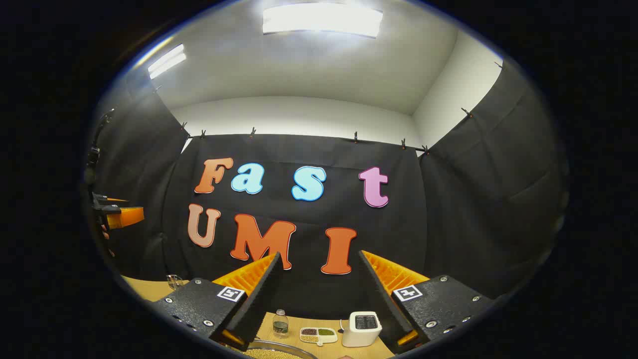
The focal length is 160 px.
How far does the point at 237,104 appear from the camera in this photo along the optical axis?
2046 mm

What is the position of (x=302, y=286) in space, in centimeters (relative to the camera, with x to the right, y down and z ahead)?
(-9.0, 62.1, 68.7)

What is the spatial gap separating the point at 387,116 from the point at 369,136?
79.4cm

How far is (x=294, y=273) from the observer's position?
717mm

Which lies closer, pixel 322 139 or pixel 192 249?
pixel 192 249

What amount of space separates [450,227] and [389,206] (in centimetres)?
48.8

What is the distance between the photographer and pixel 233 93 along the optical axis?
2.070 m

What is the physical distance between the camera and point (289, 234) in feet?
2.630

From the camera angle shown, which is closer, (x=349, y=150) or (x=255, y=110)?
(x=349, y=150)

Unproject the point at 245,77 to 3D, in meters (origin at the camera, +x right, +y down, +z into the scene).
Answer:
(-1.168, -1.893, 1.794)

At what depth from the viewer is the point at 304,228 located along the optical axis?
0.824 m

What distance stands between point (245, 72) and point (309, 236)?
2651 mm

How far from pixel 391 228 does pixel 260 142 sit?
1.082 meters

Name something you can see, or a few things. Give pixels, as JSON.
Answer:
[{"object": "pot", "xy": [273, 350]}, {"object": "small bottle", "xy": [281, 323]}, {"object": "white toaster", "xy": [363, 329]}, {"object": "table", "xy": [144, 288]}]

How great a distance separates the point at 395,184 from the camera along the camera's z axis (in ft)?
3.264

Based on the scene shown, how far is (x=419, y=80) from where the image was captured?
1.638 m

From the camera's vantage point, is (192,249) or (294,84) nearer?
(192,249)

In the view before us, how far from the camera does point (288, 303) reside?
0.630 m
